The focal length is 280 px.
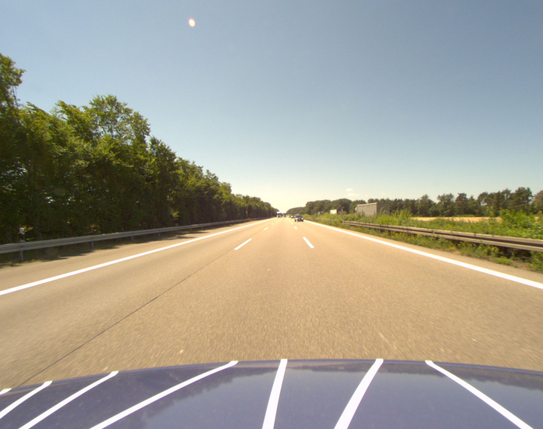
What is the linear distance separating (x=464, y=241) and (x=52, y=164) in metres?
20.1

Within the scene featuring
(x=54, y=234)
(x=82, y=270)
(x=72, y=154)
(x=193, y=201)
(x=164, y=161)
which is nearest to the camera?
(x=82, y=270)

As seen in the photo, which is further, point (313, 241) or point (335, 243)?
point (313, 241)

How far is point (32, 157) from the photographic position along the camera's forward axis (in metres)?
14.1

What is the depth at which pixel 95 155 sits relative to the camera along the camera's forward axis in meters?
19.0

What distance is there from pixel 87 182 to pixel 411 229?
66.3 ft

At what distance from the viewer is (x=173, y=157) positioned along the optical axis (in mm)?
30285

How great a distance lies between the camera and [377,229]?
1984 centimetres

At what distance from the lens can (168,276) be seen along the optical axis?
8138 mm

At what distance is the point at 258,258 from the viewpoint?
10.9 m

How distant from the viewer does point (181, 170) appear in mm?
35330

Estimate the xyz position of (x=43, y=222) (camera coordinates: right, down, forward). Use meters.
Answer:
(-12.95, 0.48, 16.74)

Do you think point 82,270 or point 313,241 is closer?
point 82,270

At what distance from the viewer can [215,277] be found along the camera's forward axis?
25.5 ft

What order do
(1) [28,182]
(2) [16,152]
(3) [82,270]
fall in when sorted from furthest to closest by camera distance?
(1) [28,182] > (2) [16,152] > (3) [82,270]

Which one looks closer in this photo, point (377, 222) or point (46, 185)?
point (46, 185)

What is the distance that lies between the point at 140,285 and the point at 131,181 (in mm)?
18263

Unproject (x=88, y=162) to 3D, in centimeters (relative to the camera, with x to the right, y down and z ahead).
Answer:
(-1175, -334, 1890)

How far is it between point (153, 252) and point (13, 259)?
5.68 metres

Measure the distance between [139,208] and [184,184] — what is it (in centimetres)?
1359

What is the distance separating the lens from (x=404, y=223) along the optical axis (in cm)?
1679

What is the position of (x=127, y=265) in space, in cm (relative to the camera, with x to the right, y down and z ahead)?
(-517, 184, 1040)

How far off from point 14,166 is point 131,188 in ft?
30.2
